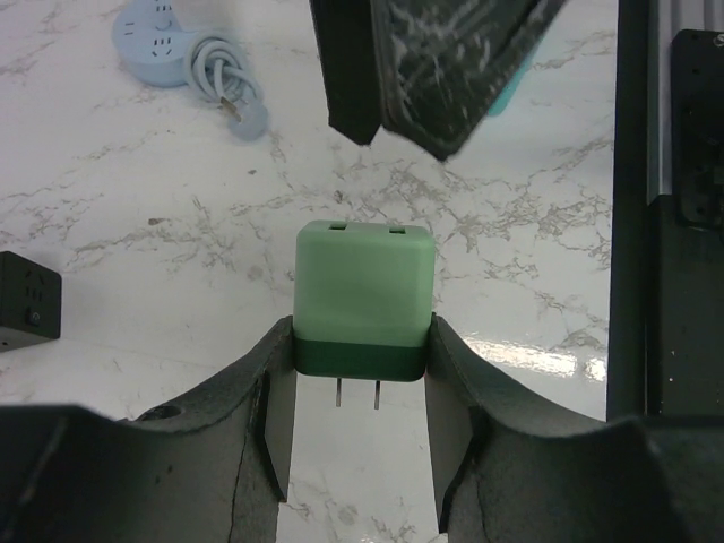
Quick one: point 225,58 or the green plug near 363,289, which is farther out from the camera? point 225,58
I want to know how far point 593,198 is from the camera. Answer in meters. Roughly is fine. about 0.37 m
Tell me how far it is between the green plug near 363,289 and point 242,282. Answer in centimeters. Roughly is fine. about 26 cm
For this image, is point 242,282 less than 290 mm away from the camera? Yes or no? no
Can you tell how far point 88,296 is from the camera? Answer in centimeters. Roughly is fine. about 37 cm
